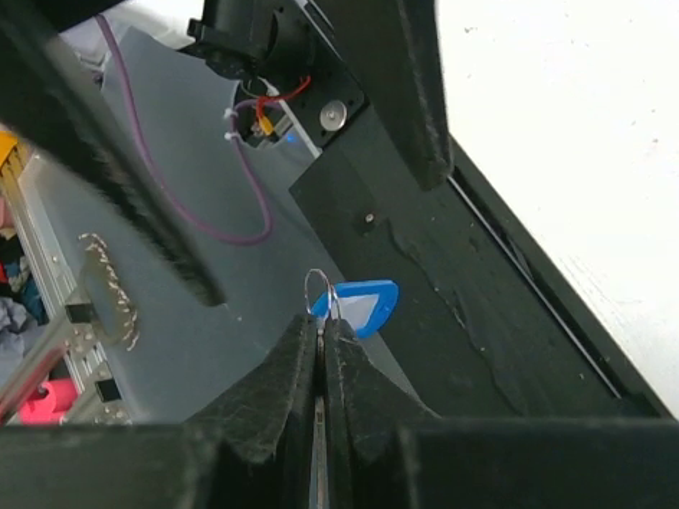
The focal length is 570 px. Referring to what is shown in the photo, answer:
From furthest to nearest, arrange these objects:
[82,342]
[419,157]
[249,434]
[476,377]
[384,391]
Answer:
1. [82,342]
2. [476,377]
3. [419,157]
4. [384,391]
5. [249,434]

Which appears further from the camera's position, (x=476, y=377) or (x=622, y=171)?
(x=476, y=377)

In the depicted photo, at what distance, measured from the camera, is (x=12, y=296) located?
2421mm

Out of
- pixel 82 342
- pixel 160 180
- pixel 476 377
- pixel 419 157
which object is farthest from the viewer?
pixel 82 342

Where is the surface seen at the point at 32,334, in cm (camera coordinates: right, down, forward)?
(-130.2, 33.9, 236.4)

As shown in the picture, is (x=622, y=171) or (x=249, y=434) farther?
(x=622, y=171)

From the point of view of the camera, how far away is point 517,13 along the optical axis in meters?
0.452

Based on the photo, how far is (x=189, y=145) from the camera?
0.671 metres

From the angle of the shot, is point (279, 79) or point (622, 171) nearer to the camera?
point (622, 171)

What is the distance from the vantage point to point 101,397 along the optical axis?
2.349 feet

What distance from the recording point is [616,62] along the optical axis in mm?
410

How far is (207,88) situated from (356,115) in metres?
0.218

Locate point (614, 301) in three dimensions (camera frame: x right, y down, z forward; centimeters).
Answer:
(19.8, 3.4, 40.8)

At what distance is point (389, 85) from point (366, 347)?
416 millimetres

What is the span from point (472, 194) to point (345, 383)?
40.1 centimetres

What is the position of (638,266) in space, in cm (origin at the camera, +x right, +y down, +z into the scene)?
(21.0, 0.9, 39.9)

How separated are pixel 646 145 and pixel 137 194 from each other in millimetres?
392

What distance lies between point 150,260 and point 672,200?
0.563 meters

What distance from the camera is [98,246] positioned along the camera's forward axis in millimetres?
759

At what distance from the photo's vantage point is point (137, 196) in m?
0.107

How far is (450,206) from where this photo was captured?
0.484 metres

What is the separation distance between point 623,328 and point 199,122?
1.623ft

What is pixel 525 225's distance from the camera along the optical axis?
0.446m
